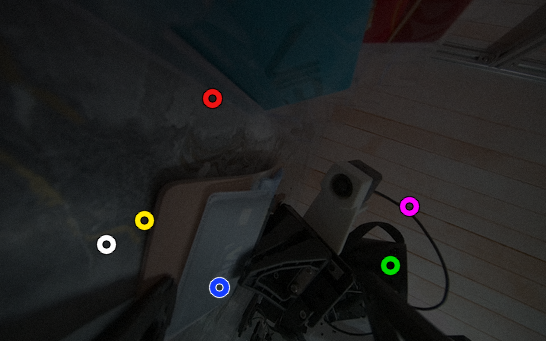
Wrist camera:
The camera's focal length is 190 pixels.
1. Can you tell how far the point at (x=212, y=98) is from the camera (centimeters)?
approximately 8.1 cm
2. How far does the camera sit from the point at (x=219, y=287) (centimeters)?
approximately 14.1 cm
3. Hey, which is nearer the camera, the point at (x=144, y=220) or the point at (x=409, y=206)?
the point at (x=144, y=220)
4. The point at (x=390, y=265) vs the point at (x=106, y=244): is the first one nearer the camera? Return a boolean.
false
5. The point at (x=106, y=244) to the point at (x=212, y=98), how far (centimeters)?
approximately 6.2 cm
